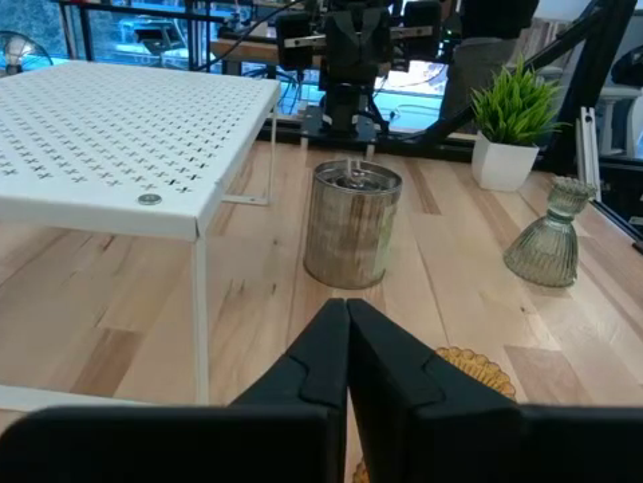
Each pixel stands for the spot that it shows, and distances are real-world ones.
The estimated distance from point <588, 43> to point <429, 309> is 580 mm.
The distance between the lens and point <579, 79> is 728 mm.
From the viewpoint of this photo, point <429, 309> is 400 mm away.
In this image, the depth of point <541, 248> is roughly 457 mm.
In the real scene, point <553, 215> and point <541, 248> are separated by 36 mm, point to point.
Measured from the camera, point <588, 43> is 698 mm away.
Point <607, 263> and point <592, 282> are 60 mm apart.
